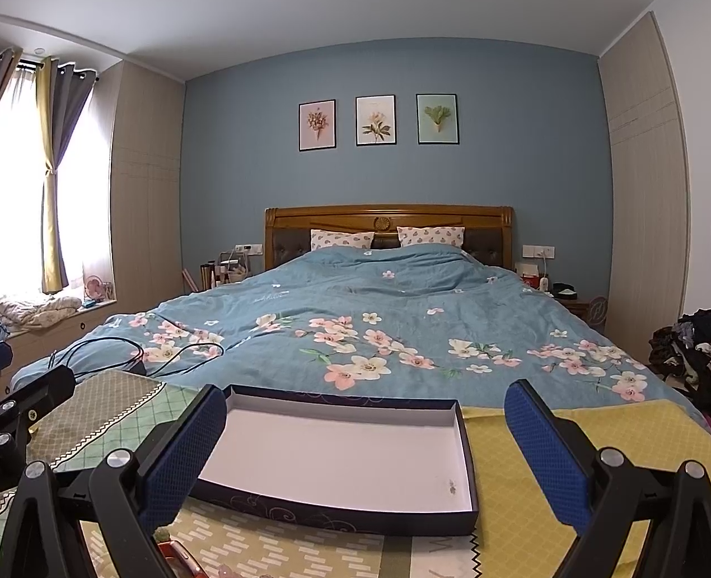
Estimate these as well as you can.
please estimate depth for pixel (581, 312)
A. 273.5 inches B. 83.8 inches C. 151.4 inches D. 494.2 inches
B
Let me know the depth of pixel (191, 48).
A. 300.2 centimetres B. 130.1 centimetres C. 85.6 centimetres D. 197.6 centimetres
D
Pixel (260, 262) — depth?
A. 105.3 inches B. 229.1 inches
A
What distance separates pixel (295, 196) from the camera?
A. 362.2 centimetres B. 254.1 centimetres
B
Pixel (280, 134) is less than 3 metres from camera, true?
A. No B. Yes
B
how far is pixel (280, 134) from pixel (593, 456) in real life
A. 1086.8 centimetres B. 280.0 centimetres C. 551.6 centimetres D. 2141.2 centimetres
B
